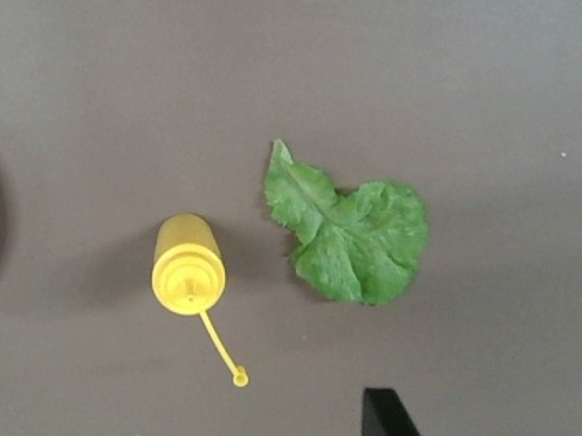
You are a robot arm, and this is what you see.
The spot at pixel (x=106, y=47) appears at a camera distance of 511 millimetres.
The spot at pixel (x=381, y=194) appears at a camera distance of 560 millimetres.
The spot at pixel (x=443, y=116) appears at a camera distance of 571 millimetres.
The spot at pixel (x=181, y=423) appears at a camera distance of 580 millimetres.
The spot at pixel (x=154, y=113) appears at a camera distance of 527 millimetres.
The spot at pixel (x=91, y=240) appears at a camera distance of 537 millimetres.
